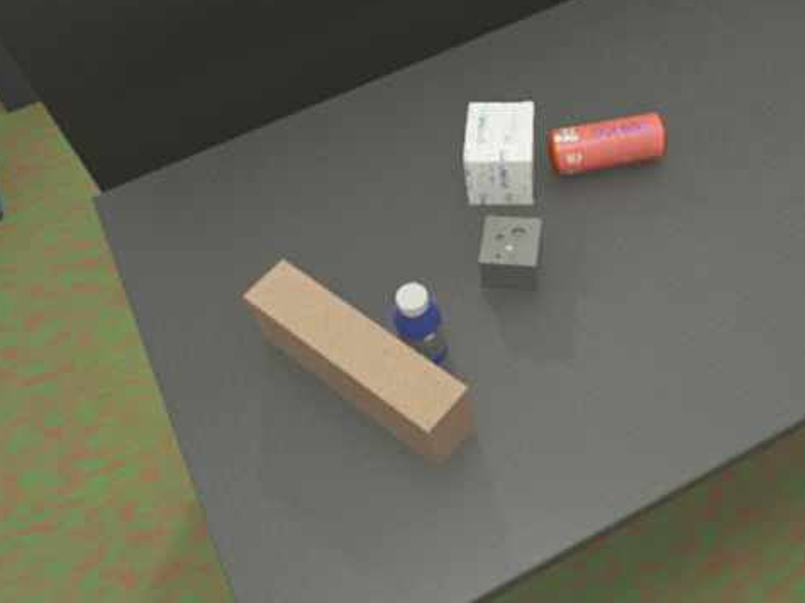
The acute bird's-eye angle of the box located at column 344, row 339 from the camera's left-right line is 42 deg.
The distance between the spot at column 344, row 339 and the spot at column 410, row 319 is 0.068 m.
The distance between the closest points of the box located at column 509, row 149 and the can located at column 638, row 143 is 0.016 m.
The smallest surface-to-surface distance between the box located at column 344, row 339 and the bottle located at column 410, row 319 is 0.013 m.
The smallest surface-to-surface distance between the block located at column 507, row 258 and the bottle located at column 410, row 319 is 0.074 m.
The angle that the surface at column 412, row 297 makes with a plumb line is 89 deg.
